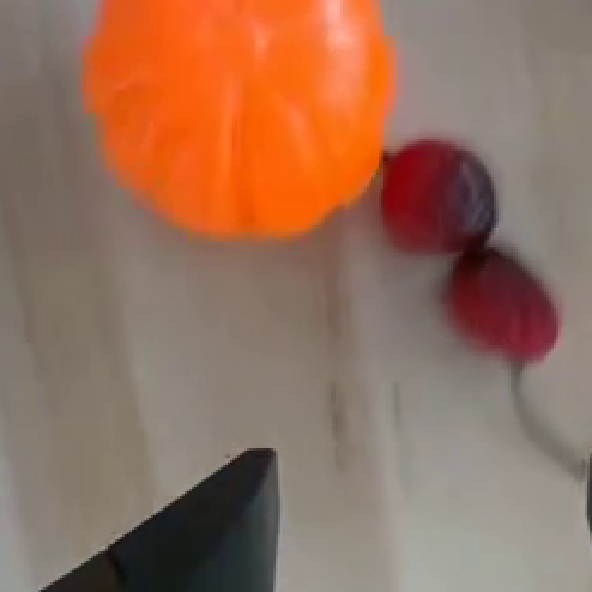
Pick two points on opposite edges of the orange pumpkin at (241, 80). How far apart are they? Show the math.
Physical span ≈ 4.9 cm
Edges: (85, 80), (394, 80)
Apparent span = 394 − 85 = 309 px
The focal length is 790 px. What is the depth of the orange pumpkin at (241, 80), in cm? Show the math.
Depth = focal length × physical span ÷ apparent span = 790 × 4.9 ÷ 309 = 12.5 cm
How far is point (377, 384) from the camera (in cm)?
15.8
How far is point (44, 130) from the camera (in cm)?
14.5
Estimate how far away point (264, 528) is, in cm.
9.2
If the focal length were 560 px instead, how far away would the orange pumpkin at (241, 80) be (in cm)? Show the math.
Depth = focal length × physical span ÷ apparent span = 560 × 4.9 ÷ 309 = 8.9 cm
